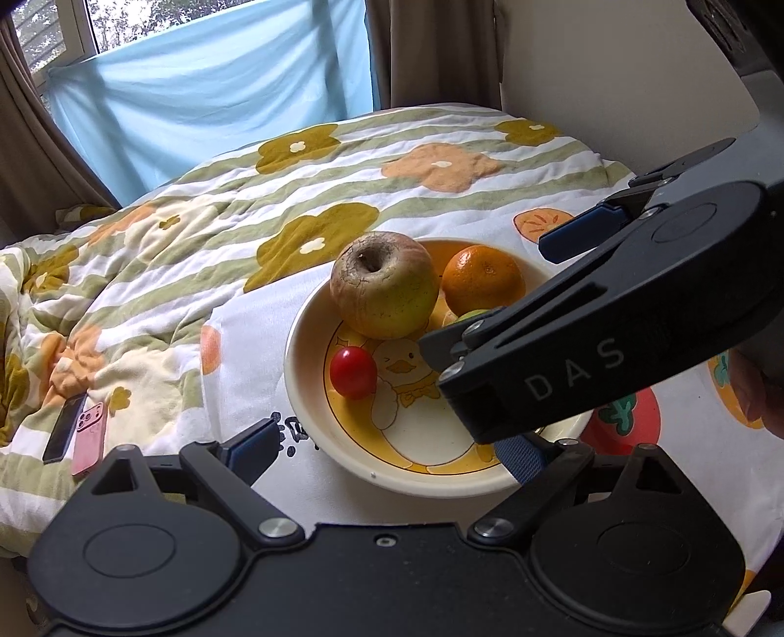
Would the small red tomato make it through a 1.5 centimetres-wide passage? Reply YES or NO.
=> NO.
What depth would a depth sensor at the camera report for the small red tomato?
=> Roughly 21.4 centimetres from the viewpoint.
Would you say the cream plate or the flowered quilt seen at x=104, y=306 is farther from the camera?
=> The flowered quilt is farther.
